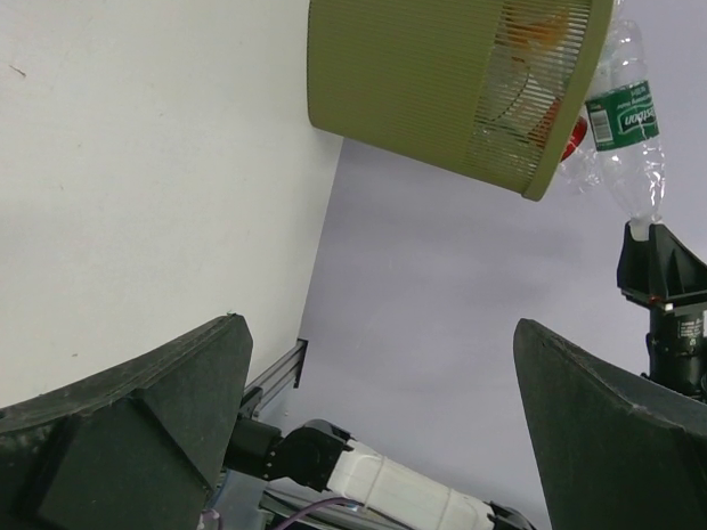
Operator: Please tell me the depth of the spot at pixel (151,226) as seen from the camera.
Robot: roughly 14.4 inches
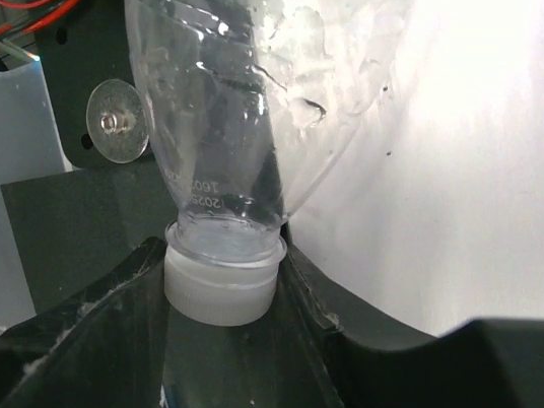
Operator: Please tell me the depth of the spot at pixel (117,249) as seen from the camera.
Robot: roughly 7.0 inches
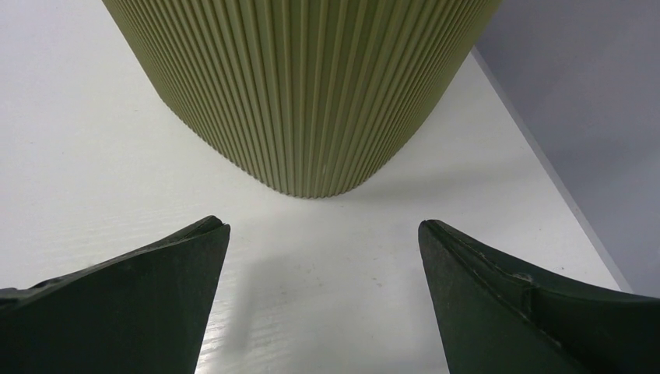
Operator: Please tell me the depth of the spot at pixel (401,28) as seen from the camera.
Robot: roughly 4.4 inches
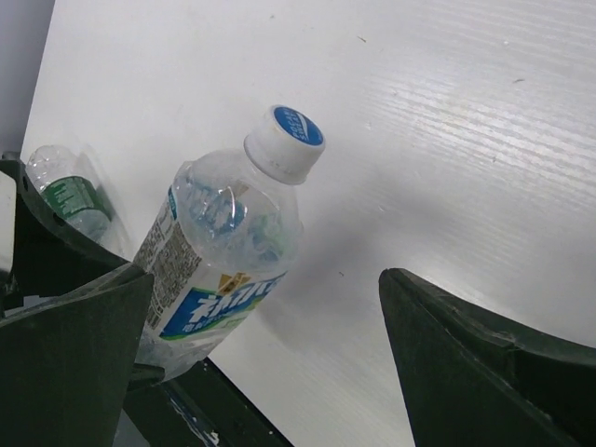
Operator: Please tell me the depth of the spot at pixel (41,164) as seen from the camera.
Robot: roughly 17.8 inches
